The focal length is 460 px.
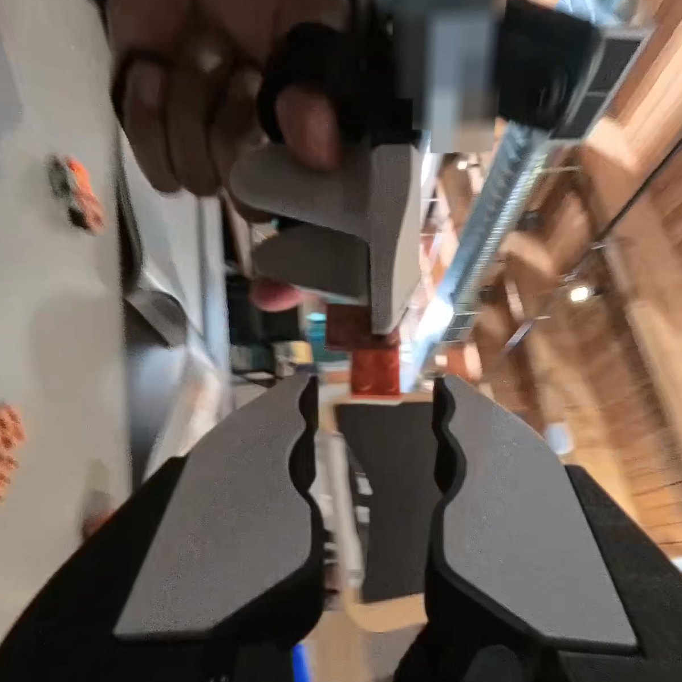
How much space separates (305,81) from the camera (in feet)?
0.51

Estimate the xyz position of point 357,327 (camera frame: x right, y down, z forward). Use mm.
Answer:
(7, -2, 149)

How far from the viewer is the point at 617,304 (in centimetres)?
347.3

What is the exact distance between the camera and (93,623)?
61 millimetres

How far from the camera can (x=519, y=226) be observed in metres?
4.60

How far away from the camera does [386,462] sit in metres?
0.67

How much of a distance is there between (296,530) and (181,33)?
188mm

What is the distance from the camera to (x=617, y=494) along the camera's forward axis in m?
3.36

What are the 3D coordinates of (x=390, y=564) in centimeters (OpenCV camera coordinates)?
(7.2, 31.7, 59.7)

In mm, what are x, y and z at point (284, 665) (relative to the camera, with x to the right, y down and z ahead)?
(-7, 42, 54)

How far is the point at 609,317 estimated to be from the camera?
3.58 metres

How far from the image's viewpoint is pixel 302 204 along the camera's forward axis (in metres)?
0.15

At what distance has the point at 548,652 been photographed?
0.05m
